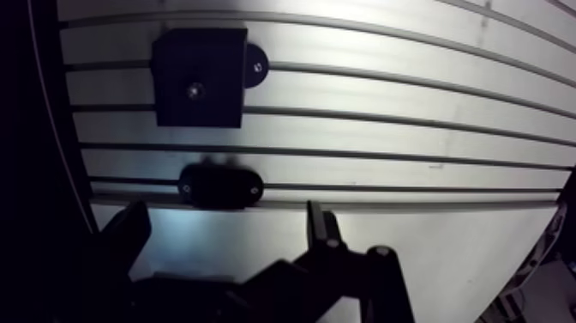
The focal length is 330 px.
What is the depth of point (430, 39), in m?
0.313
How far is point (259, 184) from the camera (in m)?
0.390
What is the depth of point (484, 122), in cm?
37.0
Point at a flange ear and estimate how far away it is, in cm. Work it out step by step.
Location: (257, 62)
Edge pixels: (255, 86), (258, 46)
Apparent span = √((258 - 255)² + (86 - 46)²) = 40 px
True span ≈ 3.9 cm
Distance = focal length × true span / apparent span = 330 × 3.9 / 40 = 32.2 cm
